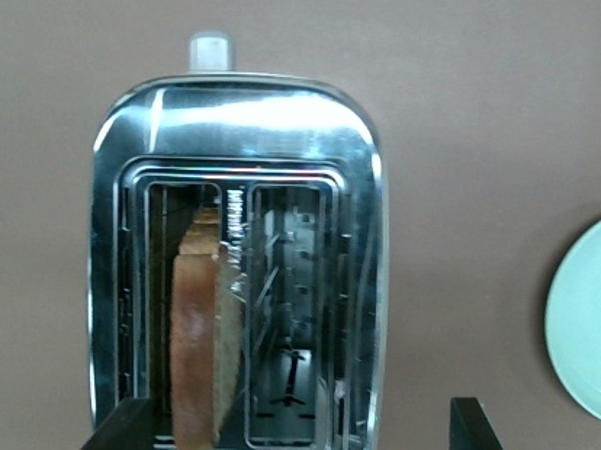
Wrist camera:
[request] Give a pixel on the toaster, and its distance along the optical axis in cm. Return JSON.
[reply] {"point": [347, 138], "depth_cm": 28.1}
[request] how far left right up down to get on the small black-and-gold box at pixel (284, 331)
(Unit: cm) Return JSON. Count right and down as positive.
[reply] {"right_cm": null, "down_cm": null}
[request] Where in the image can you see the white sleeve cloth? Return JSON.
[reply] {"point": null}
